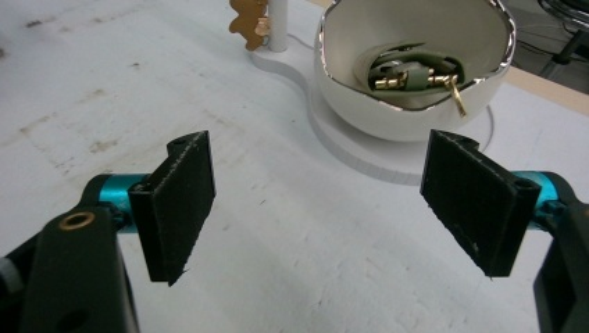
The scene depth at the point at 353,253 is 0.203m.
Measured in 3D, the distance from the point at 353,253 to the point at 431,283 is 0.052m.
Comparing the point at 72,218 with the point at 582,108, the nearer to the camera is the point at 72,218.
